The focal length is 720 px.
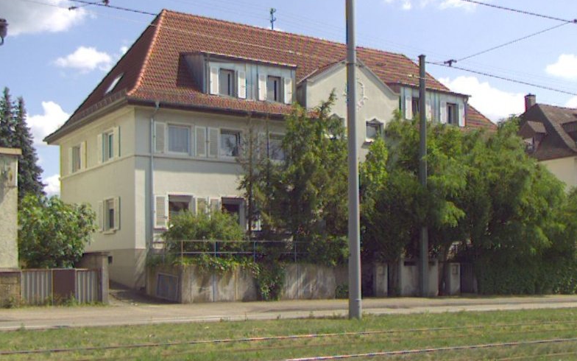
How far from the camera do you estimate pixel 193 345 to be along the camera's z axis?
10.9m

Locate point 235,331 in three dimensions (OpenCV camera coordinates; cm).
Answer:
(-98, 270, 1329)

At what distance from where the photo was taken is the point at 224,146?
1350 inches

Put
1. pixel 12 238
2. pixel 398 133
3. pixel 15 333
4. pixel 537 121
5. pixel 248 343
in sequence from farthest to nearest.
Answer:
1. pixel 537 121
2. pixel 398 133
3. pixel 12 238
4. pixel 15 333
5. pixel 248 343

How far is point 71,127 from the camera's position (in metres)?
37.5

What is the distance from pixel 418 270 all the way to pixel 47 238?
17.0 metres

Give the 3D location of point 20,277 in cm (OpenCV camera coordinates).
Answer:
(-910, 314, 2379)

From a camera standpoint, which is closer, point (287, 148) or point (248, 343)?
point (248, 343)

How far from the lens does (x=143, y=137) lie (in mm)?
31571

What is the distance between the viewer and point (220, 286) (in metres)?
28.0

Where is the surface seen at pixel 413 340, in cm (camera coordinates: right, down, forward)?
(214, 265, 1254)

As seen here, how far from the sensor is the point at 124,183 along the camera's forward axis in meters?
31.8

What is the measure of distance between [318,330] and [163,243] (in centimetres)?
1872

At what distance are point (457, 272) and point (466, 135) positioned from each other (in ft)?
21.4

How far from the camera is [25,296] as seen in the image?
935 inches

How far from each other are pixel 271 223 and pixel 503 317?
14236 mm

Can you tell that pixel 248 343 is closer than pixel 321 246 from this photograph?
Yes

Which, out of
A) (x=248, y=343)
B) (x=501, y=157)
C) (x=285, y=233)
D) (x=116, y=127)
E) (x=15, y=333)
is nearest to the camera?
(x=248, y=343)

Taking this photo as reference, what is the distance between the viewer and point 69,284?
24.7m

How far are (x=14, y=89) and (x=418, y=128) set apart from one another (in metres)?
47.6

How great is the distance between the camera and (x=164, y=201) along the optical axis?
105 ft

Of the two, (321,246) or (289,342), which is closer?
(289,342)

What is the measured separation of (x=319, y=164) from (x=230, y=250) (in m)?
5.14
